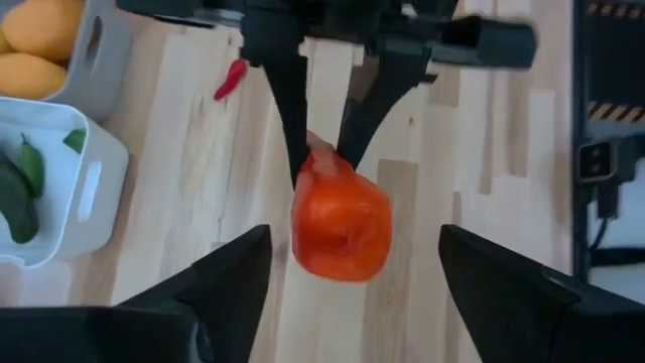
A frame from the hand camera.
so where's the red chili relative to the camera? x, y, z please, in centimeters, axes x right, y down, z forward.
(-10.1, -12.4, 37.0)

